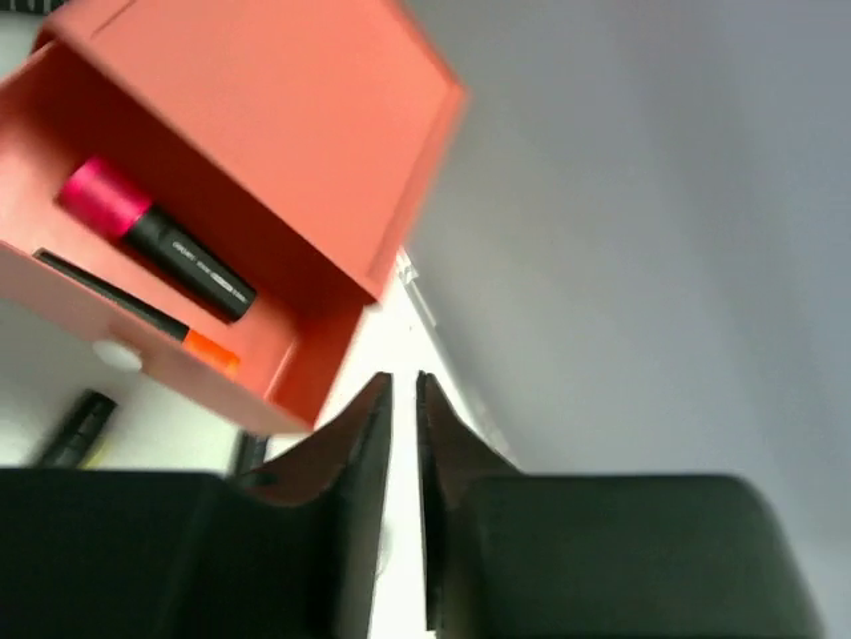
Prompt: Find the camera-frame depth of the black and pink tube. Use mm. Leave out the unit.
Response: 246

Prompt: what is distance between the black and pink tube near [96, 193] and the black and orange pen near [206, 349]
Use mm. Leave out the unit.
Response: 90

